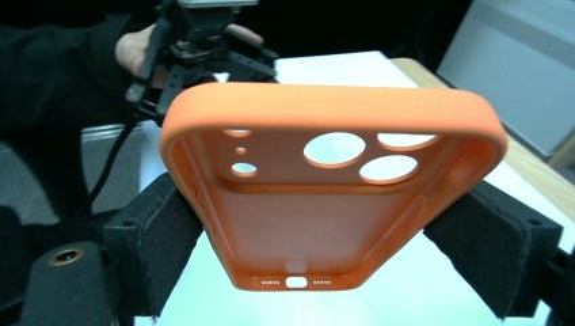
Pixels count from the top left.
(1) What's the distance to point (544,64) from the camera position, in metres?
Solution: 1.236 metres.
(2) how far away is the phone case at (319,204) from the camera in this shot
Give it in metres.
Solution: 0.089 metres.
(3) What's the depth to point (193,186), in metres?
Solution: 0.075 metres.
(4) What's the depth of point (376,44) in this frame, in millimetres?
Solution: 1426 millimetres.
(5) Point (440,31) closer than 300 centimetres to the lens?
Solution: Yes.
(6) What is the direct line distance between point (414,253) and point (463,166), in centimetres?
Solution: 28.4 centimetres.
